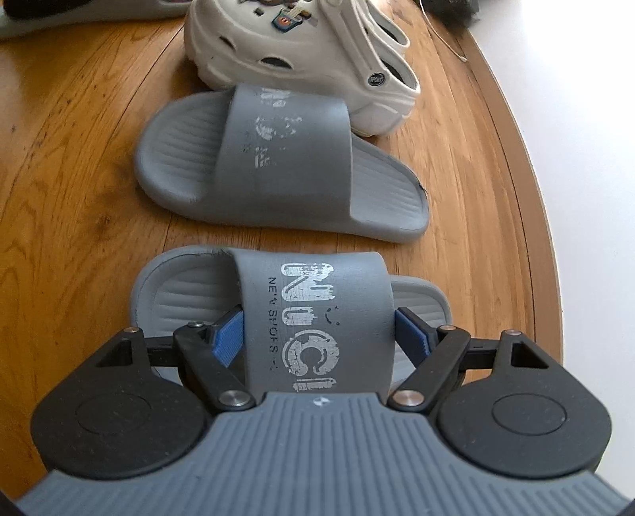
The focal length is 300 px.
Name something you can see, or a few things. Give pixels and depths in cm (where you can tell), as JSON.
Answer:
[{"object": "wooden floor", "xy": [79, 167], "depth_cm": 14.8}, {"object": "worn logo", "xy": [266, 128]}, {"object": "white clogs", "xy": [310, 52], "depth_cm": 19.1}, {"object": "clear logo", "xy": [317, 317]}]

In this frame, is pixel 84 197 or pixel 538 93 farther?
pixel 538 93

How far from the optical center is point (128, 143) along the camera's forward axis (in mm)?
172

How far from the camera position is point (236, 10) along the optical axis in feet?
0.520

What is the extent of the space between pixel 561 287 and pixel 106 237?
0.658m

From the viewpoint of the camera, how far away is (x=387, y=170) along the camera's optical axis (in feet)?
0.865

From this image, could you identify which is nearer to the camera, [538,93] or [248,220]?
[248,220]

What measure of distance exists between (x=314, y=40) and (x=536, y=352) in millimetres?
238

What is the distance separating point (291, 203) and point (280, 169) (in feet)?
0.078

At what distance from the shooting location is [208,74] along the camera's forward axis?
0.191 metres

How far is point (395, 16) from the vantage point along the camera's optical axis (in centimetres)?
47.7

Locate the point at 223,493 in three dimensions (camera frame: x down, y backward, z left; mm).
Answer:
(38, -32, 15)

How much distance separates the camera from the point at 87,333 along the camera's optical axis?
0.133m

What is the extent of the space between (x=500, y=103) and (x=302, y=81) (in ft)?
2.230

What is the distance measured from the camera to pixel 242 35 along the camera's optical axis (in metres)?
0.168

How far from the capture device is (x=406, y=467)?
0.038m

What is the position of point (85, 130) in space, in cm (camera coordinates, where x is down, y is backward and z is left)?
(-8.8, -15.2, 17.7)
